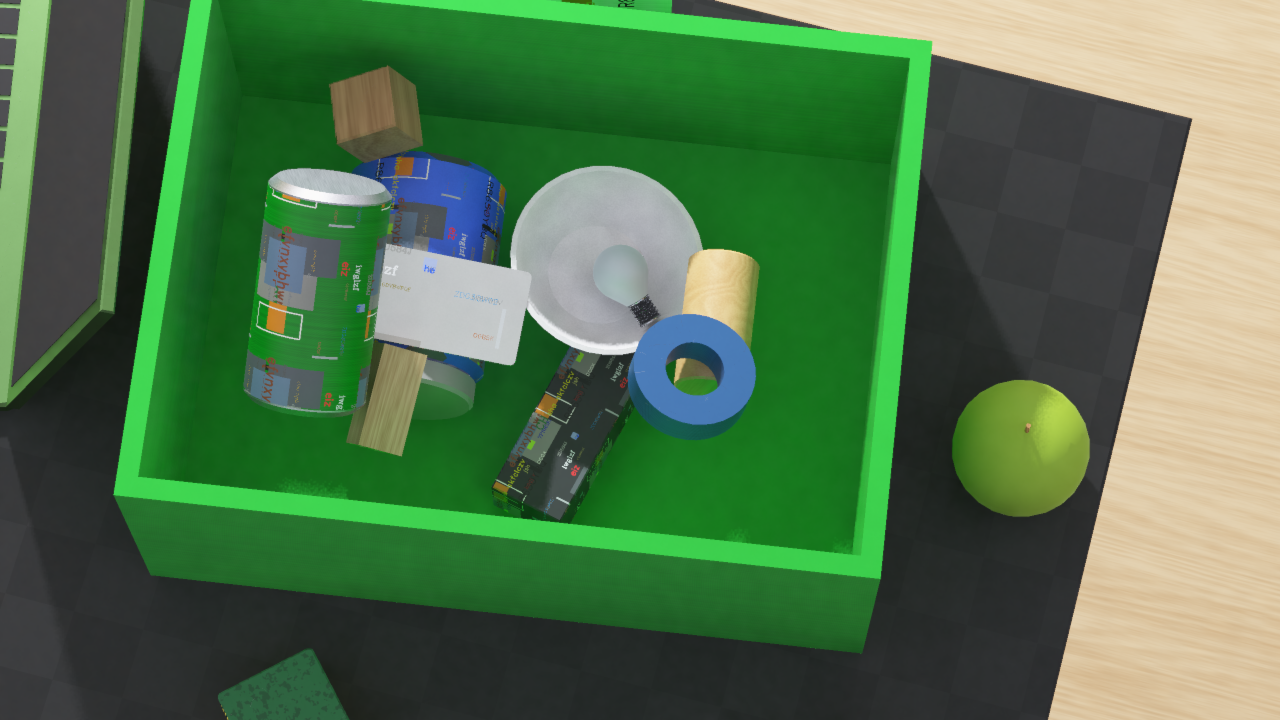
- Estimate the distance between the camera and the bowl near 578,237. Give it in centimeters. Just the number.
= 225
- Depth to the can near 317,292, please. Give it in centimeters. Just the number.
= 211
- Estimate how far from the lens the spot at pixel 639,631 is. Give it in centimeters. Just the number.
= 224
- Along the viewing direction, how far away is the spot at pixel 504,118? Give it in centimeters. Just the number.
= 232
